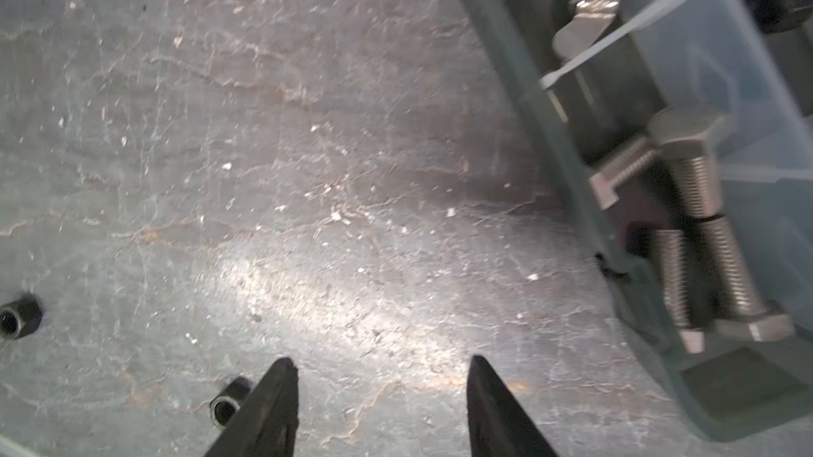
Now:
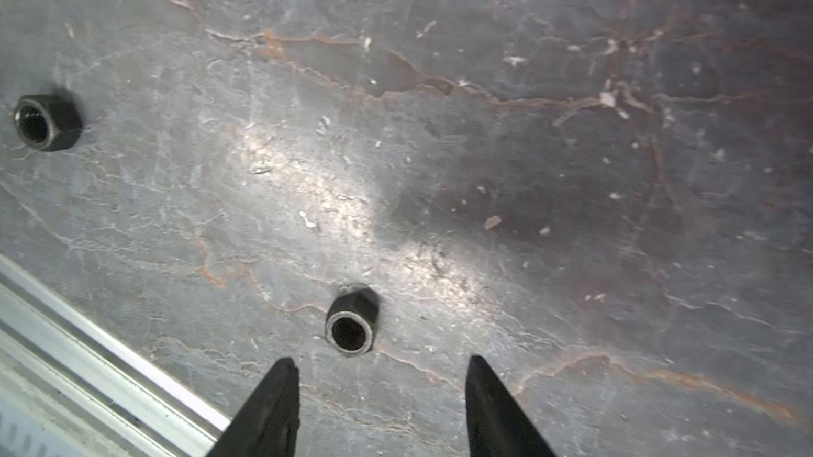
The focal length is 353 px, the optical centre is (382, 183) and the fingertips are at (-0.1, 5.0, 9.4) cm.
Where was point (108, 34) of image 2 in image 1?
[54, 252]
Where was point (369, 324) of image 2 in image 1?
[236, 402]
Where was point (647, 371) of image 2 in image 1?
[427, 382]
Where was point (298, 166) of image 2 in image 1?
[178, 304]
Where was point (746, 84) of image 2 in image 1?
[400, 190]
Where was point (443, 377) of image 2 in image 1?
[305, 431]
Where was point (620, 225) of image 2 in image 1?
[371, 287]
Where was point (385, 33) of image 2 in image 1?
[210, 211]
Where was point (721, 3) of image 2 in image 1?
[370, 154]
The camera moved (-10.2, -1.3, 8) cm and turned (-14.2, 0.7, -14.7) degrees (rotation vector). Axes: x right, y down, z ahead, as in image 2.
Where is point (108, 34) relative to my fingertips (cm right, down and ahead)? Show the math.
Same point in image 1: (54, 252)
Lens distortion: small
Corrected for the turn = (54, 252) rotated by (14.2, -0.7, 14.7) degrees = (46, 77)
Shift in x = 46 - 108 = -62 px
Pixels from centre = 46 - 382 = -336 px
Depth = (focal length * move right - pixels from centre * move ahead) / shift = (353 * (-10.2) - (-336) * 8) / (-62) = (-3600.6 - (-2688)) / (-62) = -912.6 / (-62) = 14.7 cm
Right of the camera: about -11.5 cm
Down from the camera: about -5.8 cm
From the fingertips = (right, down, depth) - fingertips = (-11.5, -5.8, 14.7) - (-0.1, 5.0, 9.4) = (-11.4, -10.8, 5.3) cm
Between the fingers? no
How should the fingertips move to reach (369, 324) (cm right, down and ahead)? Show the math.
Same point in image 1: (236, 402)
Lens distortion: small
Corrected for the turn = (236, 402) rotated by (14.2, -0.7, 14.7) degrees = (210, 258)
Shift in x = 210 - 369 = -159 px
Pixels from centre = 210 - 382 = -172 px
Depth = (focal length * move right - pixels from centre * move ahead) / shift = (353 * (-10.2) - (-172) * 8) / (-159) = (-3600.6 - (-1376)) / (-159) = -2224.6 / (-159) = 14.0 cm
Right of the camera: about -0.5 cm
Down from the camera: about 5.3 cm
From the fingertips = (right, down, depth) - fingertips = (-0.5, 5.3, 14.0) - (-0.1, 5.0, 9.4) = (-0.4, 0.3, 4.6) cm
Between the fingers? no
